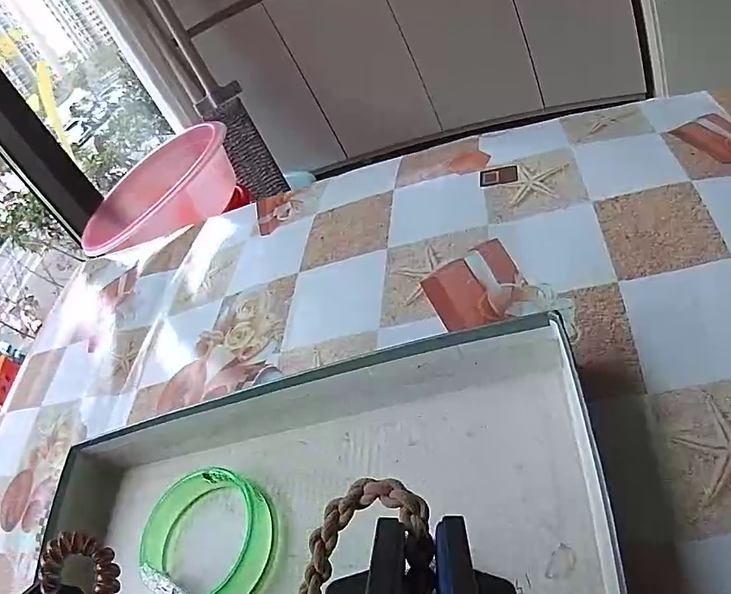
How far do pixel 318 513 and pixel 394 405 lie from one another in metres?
0.06

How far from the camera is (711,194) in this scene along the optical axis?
0.826 ft

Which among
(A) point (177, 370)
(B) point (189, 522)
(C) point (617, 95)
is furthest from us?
(C) point (617, 95)

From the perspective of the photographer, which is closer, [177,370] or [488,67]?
[177,370]

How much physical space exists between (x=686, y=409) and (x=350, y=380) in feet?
0.48

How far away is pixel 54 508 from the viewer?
0.857 ft

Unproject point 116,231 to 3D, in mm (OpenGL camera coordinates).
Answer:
(-581, 174, -1151)

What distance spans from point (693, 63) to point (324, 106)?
0.97 m

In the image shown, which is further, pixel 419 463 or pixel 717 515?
pixel 419 463

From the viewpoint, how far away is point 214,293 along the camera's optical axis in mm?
392

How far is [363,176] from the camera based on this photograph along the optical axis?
0.42 metres

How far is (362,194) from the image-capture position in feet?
1.30

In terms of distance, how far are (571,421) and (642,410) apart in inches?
1.21

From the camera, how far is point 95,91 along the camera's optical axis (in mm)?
1269

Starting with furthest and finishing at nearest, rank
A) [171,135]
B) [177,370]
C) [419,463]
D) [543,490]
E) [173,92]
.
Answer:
[171,135] > [173,92] > [177,370] > [419,463] > [543,490]

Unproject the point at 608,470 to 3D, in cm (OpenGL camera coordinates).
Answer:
(9.4, -6.5, -18.2)

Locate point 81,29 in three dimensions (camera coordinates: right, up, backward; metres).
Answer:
(-0.807, 0.799, -1.221)

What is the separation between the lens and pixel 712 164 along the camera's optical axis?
269 mm

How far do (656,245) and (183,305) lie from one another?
0.33 metres

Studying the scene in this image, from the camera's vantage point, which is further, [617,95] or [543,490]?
[617,95]

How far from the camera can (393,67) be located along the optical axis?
1.33 meters

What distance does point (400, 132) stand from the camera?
1.48 m

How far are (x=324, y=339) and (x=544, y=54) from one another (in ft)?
4.05
